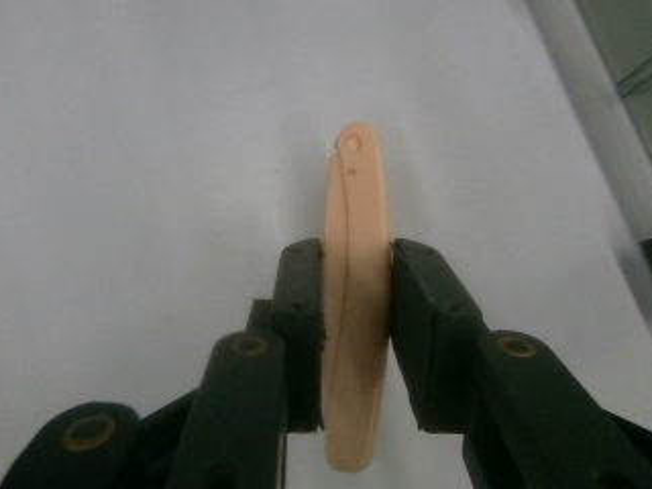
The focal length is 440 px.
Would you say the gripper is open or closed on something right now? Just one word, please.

Closed

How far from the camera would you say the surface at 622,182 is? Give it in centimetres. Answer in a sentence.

I'd say 14.1 centimeters.

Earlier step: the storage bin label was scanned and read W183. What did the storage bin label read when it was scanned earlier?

The storage bin label read W183.

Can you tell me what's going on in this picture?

A dark two-fingered gripper is holding a slim, peach-coloured object that looks like a folded razor or knife above a plain whitish surface.

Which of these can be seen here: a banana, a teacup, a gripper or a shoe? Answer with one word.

Gripper

